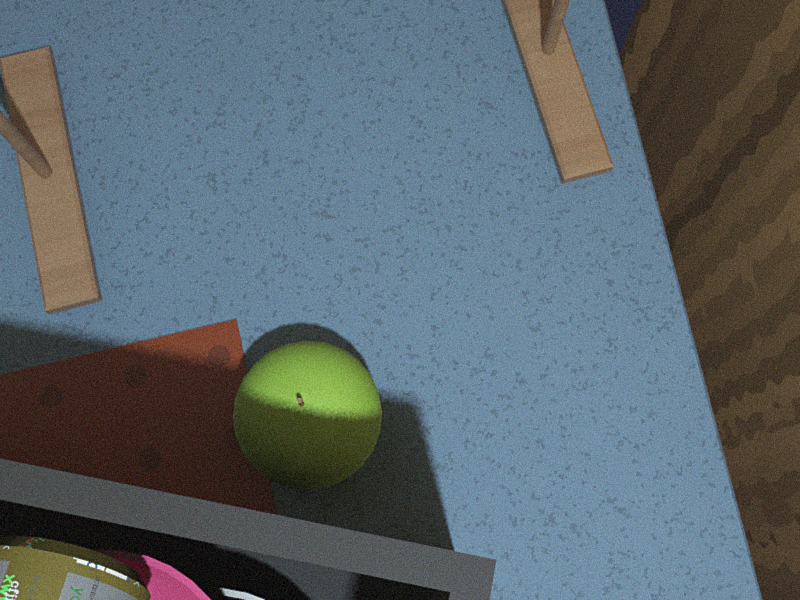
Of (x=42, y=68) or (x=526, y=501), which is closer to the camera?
(x=526, y=501)

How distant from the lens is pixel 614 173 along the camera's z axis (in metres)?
0.584

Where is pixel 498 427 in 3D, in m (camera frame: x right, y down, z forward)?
(0.054, 0.069, 0.546)

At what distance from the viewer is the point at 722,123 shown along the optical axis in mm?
709

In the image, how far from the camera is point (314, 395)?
1.570 ft

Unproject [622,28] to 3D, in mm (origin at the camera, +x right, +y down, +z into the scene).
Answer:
(309, -377, 1391)

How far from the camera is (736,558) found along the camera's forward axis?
0.528m

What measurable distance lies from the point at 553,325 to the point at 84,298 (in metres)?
0.261

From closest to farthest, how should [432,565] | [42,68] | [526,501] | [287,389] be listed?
[432,565] < [287,389] < [526,501] < [42,68]

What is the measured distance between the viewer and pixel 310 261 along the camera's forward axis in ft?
1.870

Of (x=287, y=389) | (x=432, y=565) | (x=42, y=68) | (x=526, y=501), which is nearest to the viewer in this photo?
(x=432, y=565)

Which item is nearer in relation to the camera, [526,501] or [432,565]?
[432,565]

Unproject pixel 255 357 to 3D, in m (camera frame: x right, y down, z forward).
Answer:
(-0.080, 0.032, 0.556)

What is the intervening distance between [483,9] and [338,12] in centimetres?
8.9

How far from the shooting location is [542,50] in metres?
0.589

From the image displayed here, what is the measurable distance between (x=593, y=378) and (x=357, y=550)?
27.0cm

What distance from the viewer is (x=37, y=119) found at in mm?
580

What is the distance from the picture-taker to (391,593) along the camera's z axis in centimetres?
51.9

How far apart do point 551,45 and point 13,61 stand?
0.315 meters

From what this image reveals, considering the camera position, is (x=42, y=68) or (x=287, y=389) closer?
(x=287, y=389)

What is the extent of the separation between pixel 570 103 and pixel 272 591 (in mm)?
319

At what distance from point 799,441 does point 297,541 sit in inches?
18.46

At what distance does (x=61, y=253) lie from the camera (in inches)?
22.00
